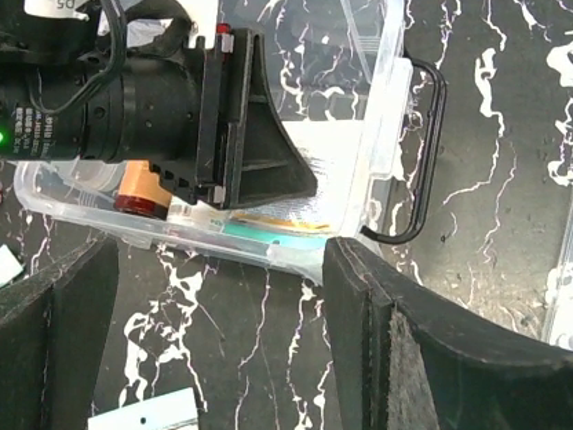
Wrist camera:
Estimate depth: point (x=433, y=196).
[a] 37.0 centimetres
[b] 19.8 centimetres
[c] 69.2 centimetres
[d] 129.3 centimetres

[a]

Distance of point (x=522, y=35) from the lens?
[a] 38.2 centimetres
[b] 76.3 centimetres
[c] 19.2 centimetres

[a]

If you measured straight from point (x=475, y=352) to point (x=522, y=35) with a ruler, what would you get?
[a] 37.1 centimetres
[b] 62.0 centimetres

[a]

